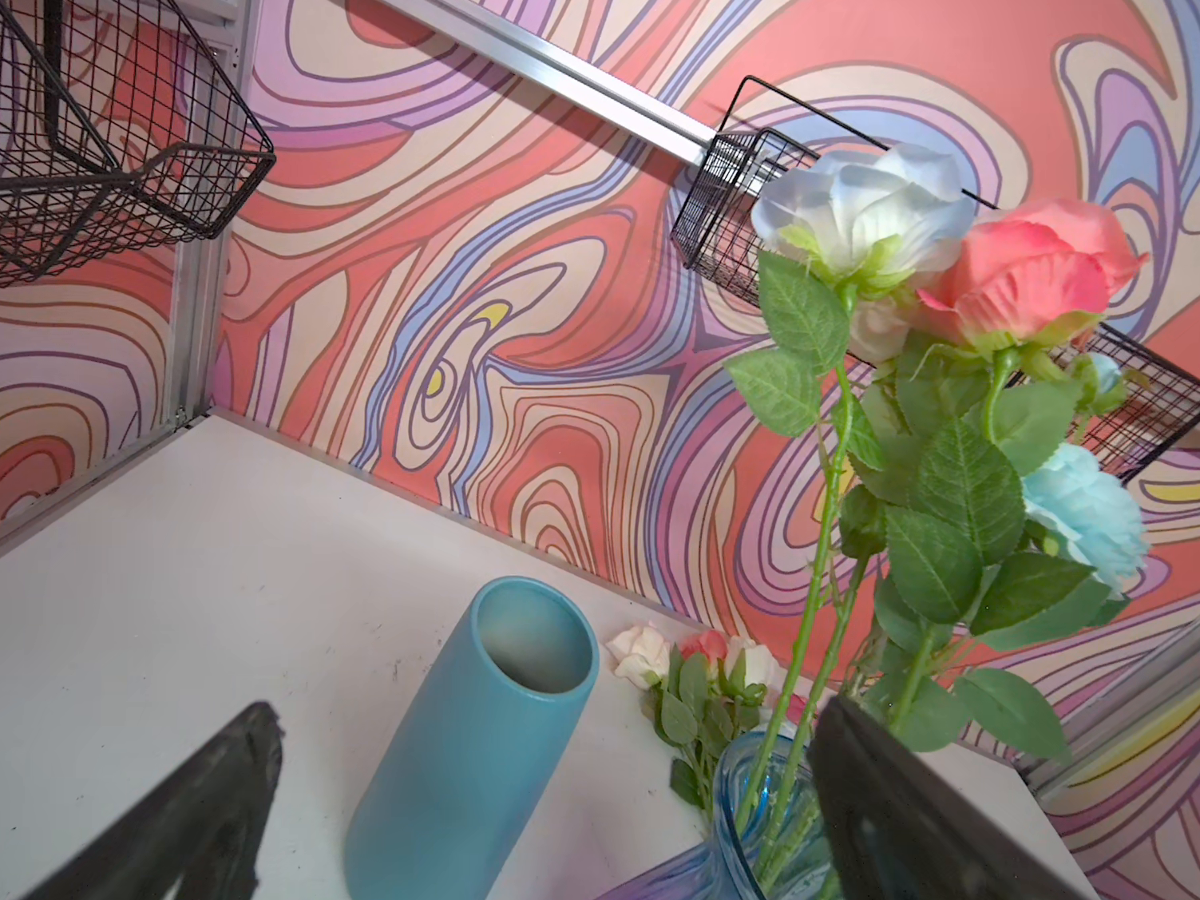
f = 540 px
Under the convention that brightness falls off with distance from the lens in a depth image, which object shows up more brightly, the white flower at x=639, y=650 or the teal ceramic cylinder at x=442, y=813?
the teal ceramic cylinder
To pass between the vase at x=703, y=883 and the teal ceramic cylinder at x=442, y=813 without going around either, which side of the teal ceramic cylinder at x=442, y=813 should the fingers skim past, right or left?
right
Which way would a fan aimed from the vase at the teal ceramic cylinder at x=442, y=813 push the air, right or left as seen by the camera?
left
